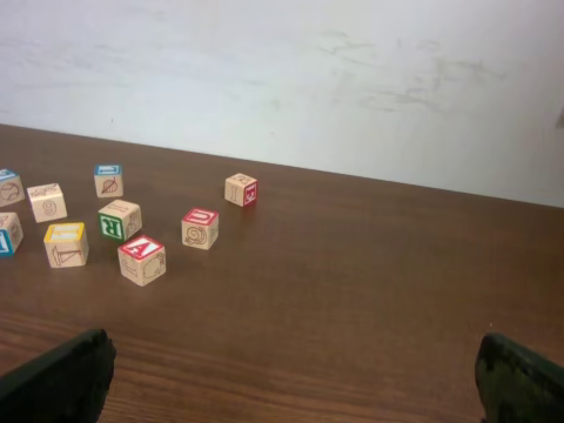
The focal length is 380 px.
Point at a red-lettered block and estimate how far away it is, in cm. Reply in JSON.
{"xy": [143, 252], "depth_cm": 34.3}
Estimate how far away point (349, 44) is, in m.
0.536
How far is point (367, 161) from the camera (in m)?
0.620
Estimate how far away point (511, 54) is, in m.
0.522
